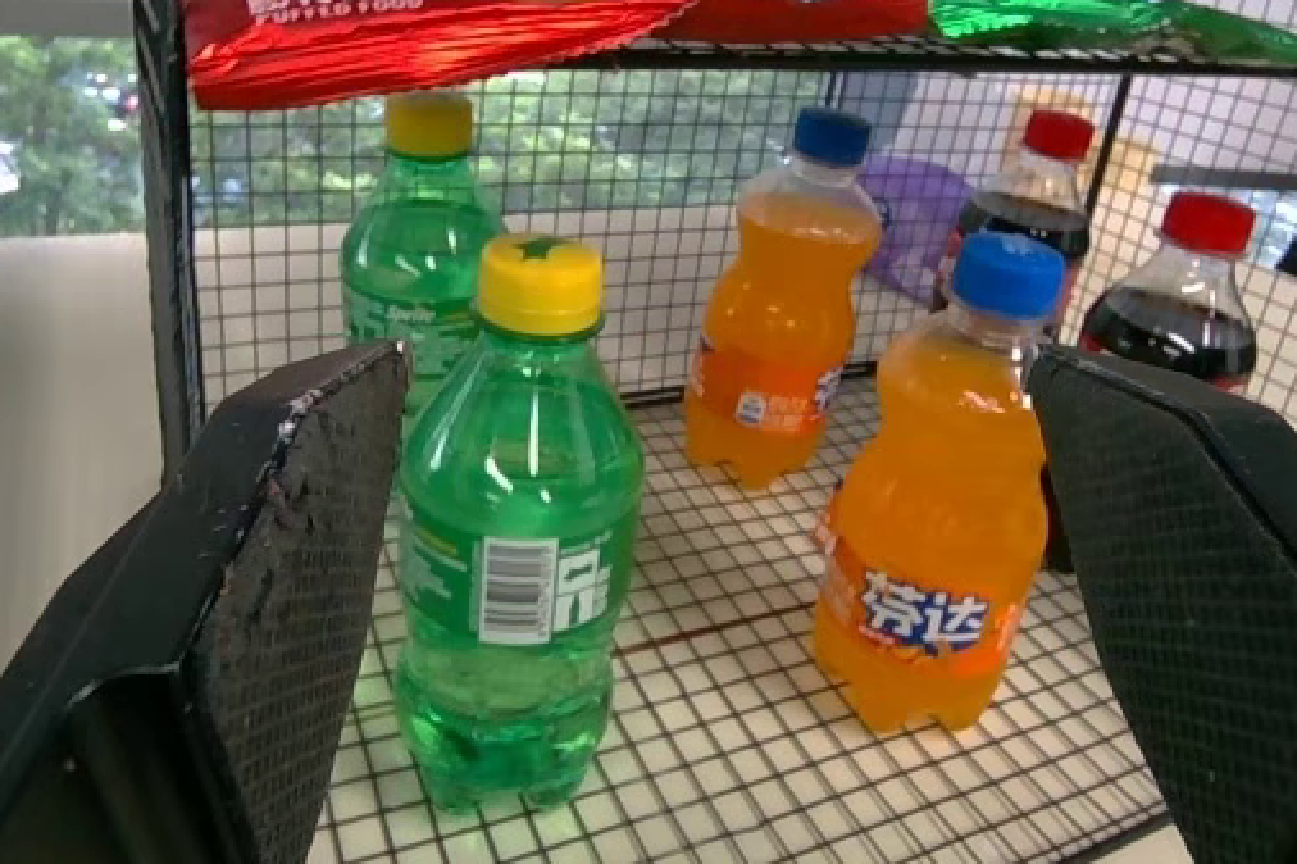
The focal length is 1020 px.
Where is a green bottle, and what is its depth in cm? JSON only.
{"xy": [521, 475], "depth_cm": 23.1}
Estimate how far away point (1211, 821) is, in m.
0.071
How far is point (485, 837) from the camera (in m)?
0.266
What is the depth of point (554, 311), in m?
0.226
